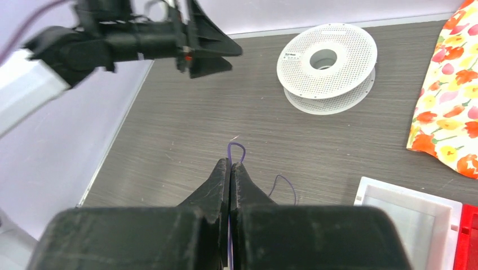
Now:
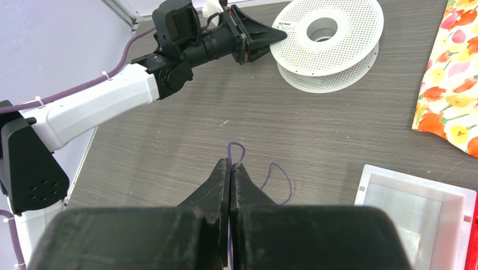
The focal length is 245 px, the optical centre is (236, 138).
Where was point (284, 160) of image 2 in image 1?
[288, 174]
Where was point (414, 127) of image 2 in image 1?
[408, 147]
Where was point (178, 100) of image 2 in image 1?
[193, 116]
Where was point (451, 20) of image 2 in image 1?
[441, 55]
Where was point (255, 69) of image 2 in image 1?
[264, 91]
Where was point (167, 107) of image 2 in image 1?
[182, 122]
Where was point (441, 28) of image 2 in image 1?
[432, 61]
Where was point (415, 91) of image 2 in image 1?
[409, 115]
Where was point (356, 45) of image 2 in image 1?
[356, 72]
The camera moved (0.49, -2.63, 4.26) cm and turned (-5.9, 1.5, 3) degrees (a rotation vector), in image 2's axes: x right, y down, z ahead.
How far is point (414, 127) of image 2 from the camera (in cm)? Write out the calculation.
Match in image 1: (408, 147)
Lens distortion: small
With the camera's turn undone = (408, 147) rotated by (5.9, -1.5, -3) degrees = (399, 113)
Parallax in x = 399 − 414 = -15 px
Pixels from centre = 399 − 236 = 163 px
Depth = (focal length × move right − pixels from centre × move ahead) / parallax = (245 × 0.49 − 163 × 4.26) / (-15) = (120.05 − 694.38) / (-15) = -574.33 / (-15) = 38.3 cm
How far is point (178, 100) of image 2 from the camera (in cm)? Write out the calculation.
Match in image 1: (193, 116)
Lens distortion: small
With the camera's turn undone = (193, 116) rotated by (5.9, -1.5, -3) degrees = (184, 93)
Parallax in y = 93 − 100 = -7 px, too small to triangulate
Estimated depth ≈ 63.0 cm
